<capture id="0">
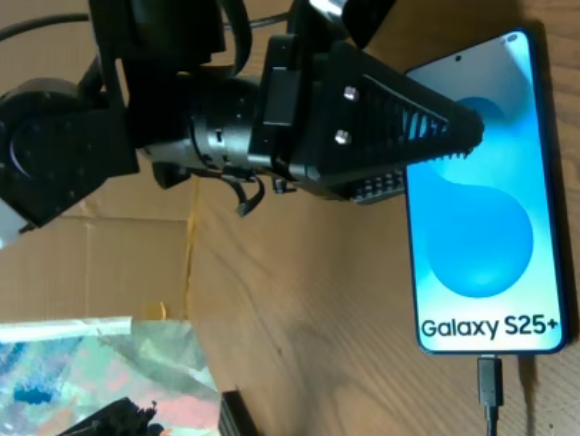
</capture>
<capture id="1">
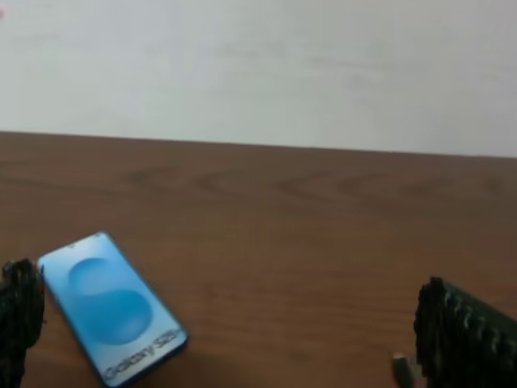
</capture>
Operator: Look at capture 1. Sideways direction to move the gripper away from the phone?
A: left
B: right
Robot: B
